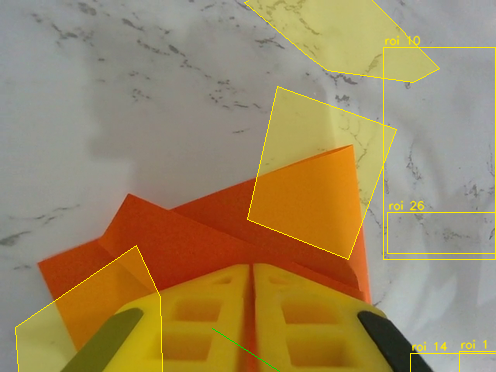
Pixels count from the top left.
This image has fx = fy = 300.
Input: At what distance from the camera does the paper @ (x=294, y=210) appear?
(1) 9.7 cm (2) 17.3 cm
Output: 1
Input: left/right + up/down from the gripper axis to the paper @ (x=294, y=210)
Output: Right: 1.4 cm; up: 1.8 cm
